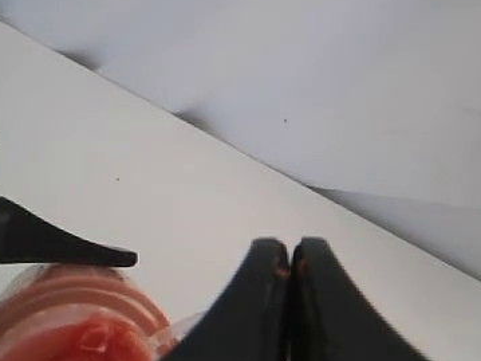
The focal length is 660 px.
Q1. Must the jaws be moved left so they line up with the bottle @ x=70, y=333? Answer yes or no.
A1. Yes

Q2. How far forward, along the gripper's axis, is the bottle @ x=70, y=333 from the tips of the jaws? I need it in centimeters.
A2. 5.6 cm

